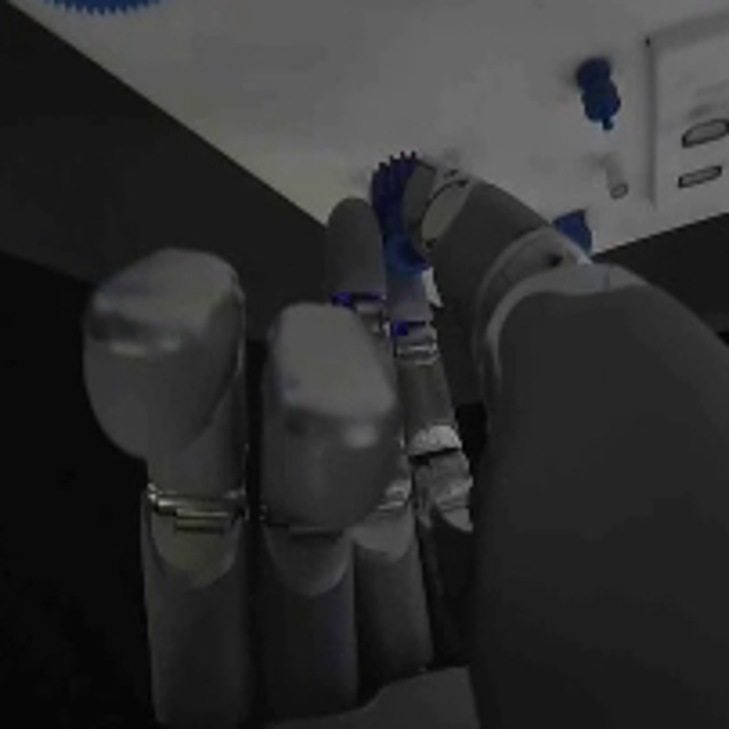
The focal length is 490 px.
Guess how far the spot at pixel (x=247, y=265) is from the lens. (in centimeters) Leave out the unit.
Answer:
26.8
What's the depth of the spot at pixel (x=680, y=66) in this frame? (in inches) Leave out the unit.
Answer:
5.4
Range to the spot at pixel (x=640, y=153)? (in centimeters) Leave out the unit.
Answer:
19.6
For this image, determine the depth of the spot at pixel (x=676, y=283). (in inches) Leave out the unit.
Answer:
13.9
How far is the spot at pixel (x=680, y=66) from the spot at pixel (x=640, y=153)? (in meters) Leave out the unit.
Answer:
0.061
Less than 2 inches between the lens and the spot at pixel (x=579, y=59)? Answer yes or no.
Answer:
no
